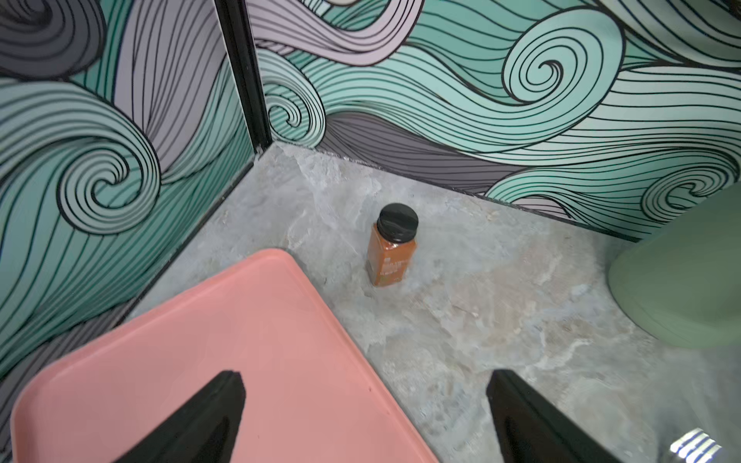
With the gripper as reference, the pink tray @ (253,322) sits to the left.
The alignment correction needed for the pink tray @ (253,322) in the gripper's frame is 0.129 metres left and 0.130 metres down.
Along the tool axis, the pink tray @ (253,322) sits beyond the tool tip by 0.159 metres.
